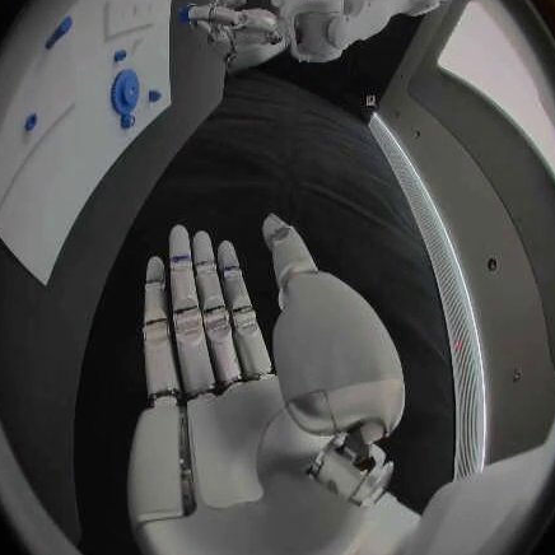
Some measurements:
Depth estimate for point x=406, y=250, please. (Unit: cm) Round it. 108 centimeters
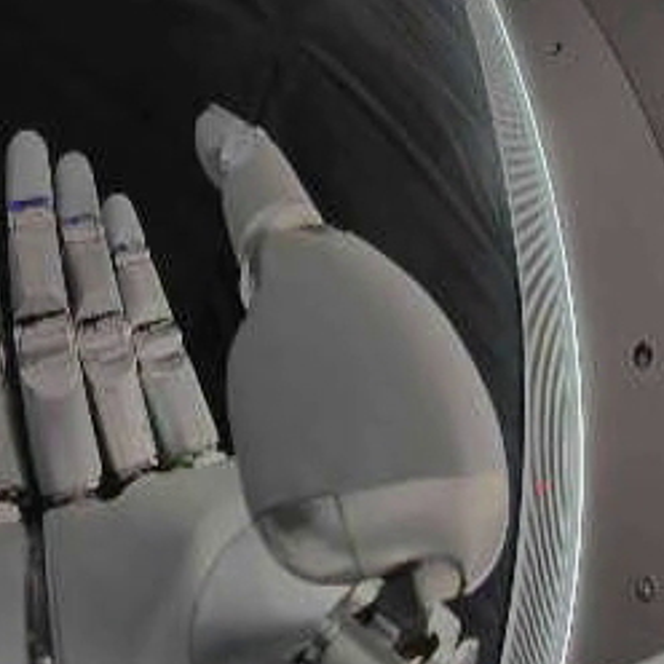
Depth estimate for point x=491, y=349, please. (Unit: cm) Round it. 126 centimeters
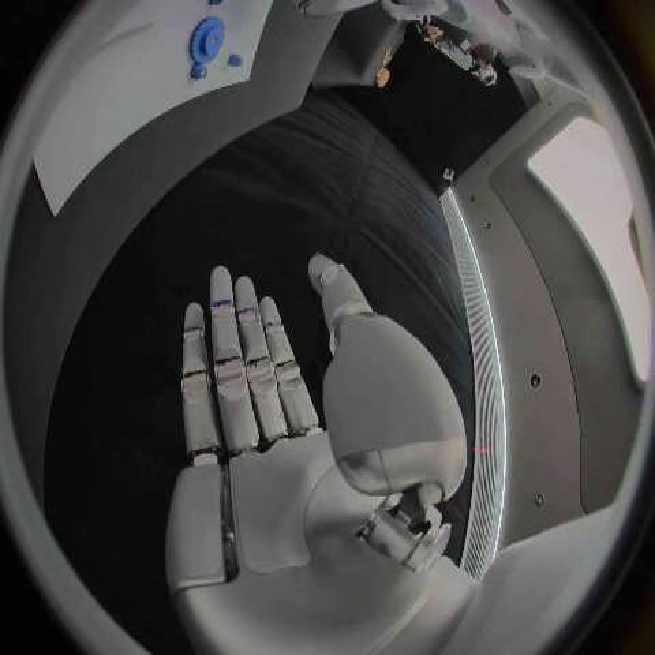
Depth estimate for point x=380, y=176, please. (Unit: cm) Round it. 136 centimeters
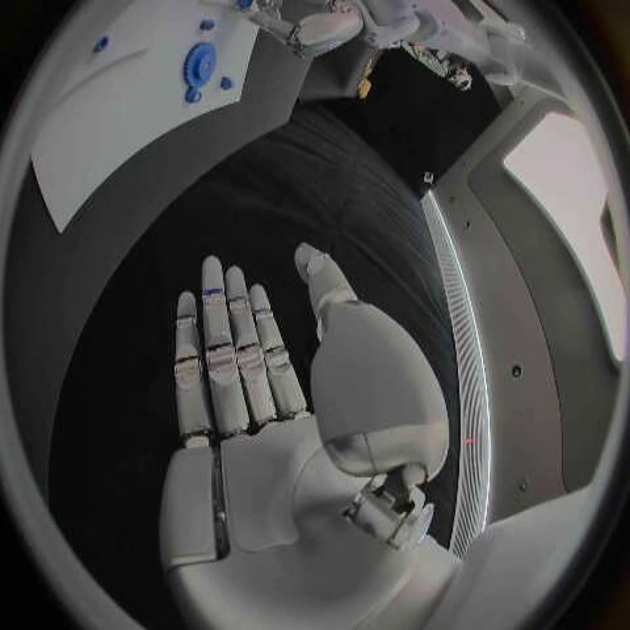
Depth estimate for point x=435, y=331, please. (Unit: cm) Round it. 115 centimeters
